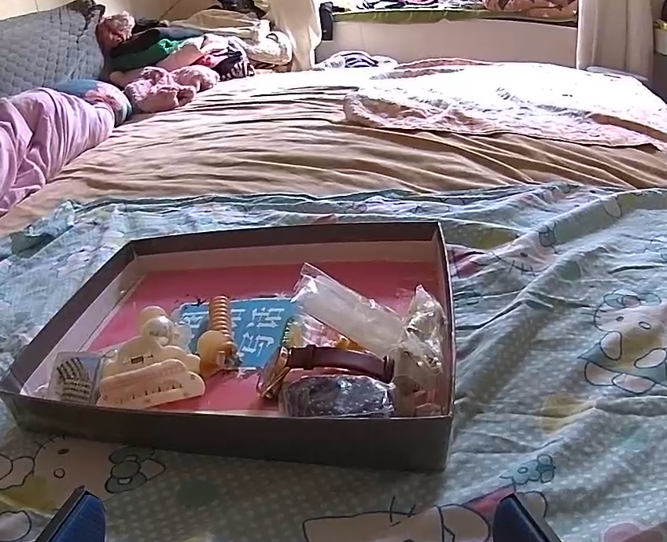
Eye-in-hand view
If I drew a straight line from the spot at <103, 432> to the spot at <278, 240>, how long would it be in centimeters? 23.6 centimetres.
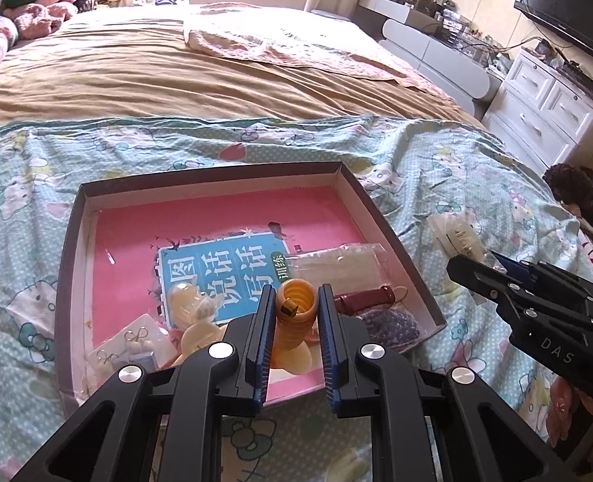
If I drew a straight line from the spot at <164, 344> to the spot at <188, 81>, how long would it be in centimeters? 49.4 centimetres.
